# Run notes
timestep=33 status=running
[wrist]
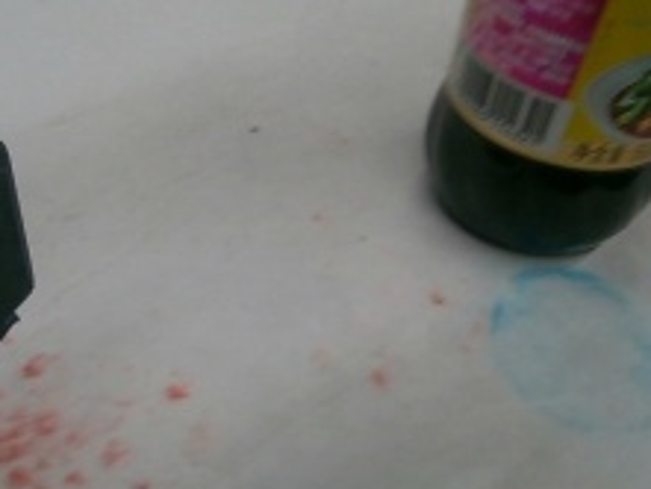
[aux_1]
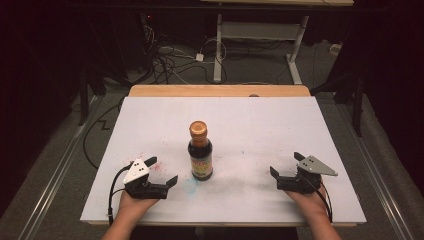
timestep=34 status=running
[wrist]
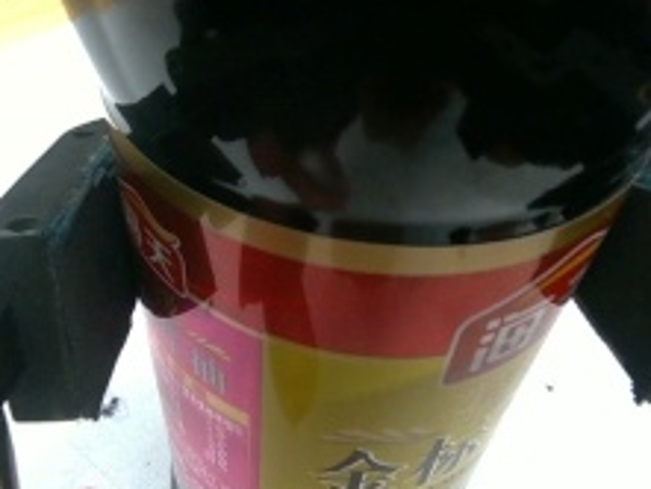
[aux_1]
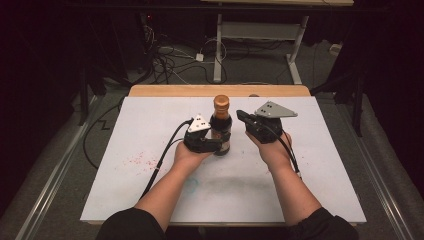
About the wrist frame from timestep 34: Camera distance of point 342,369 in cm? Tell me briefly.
The depth of point 342,369 is 7 cm.
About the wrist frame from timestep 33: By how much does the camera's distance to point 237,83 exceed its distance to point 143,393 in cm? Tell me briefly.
The depth of point 237,83 exceeds that of point 143,393 by 8 cm.
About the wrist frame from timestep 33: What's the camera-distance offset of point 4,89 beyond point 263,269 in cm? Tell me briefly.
How much farther point 4,89 is than point 263,269 from the camera: 4 cm.
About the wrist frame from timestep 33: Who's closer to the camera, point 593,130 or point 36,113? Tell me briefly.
Between point 593,130 and point 36,113, the one that comes first in depth is point 593,130.
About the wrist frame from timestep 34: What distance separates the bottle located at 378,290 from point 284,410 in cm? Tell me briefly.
The real-world distance between the bottle located at 378,290 and point 284,410 is approximately 2 cm.
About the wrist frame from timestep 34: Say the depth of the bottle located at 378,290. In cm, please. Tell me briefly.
Seen from the camera, the bottle located at 378,290 lies at a depth of 6 cm.
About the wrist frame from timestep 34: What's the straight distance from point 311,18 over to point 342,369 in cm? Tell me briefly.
The direct distance between point 311,18 and point 342,369 works out to 4 cm.
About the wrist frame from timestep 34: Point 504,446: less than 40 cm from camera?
Yes
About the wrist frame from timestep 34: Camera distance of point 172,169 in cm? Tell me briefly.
From where the picture was taken, point 172,169 is about 6 cm away.
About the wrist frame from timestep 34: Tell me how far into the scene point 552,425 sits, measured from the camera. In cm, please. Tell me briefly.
Looking through the camera, point 552,425 is about 19 cm away.
